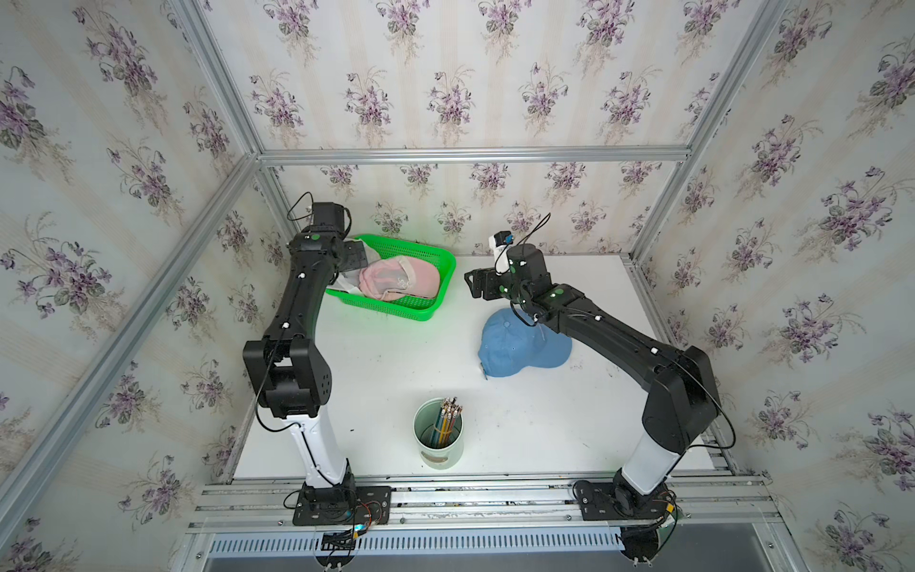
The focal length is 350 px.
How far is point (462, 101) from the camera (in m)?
0.890
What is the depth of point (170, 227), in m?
0.697
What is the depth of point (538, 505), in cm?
75.7
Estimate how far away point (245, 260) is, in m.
0.936
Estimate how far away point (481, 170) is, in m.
1.037
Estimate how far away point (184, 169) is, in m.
0.733
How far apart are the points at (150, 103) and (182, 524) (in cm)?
83.5
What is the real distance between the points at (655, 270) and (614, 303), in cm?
22.5
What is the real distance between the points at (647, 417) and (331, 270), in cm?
55.8
